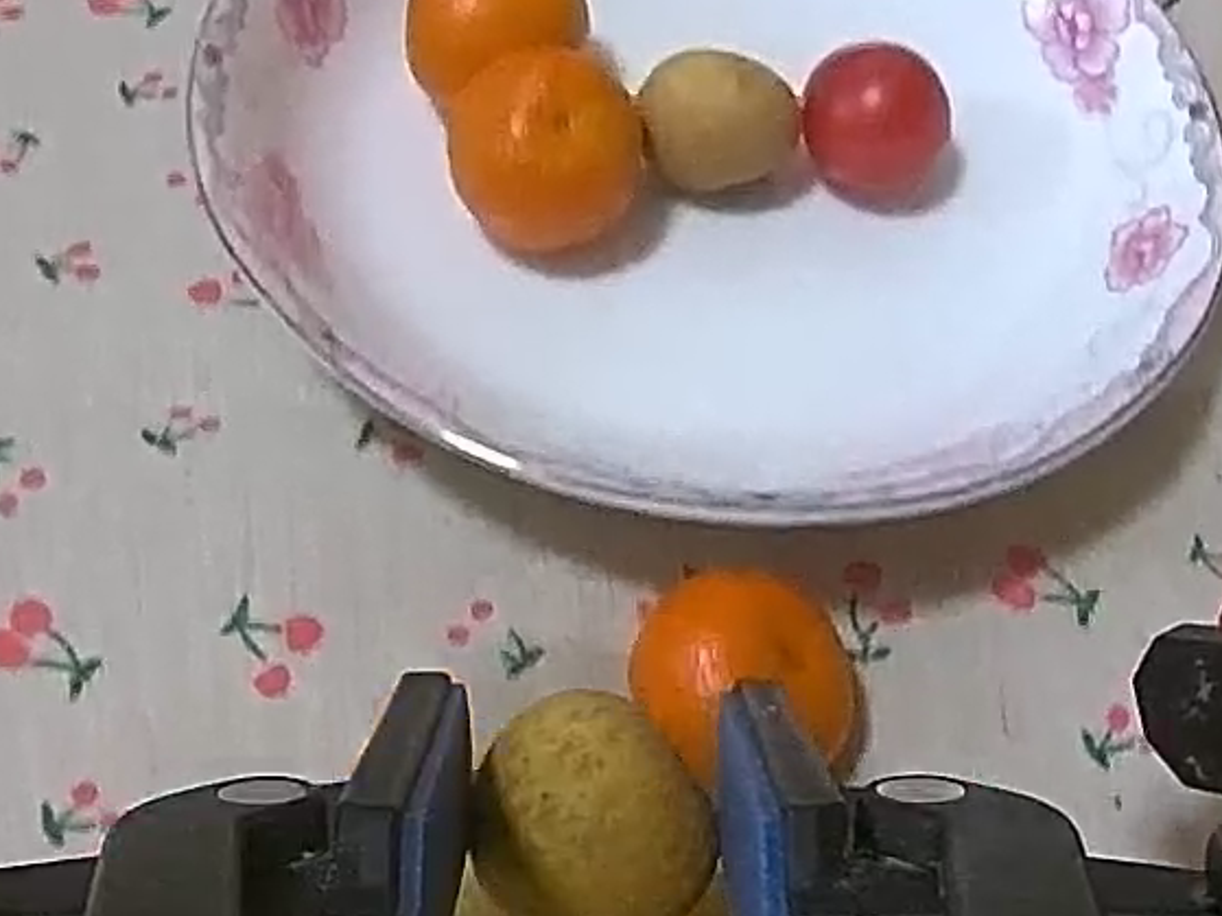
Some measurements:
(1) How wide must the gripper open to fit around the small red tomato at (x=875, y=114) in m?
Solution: approx. 0.027 m
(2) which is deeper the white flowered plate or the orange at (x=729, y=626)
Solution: the white flowered plate
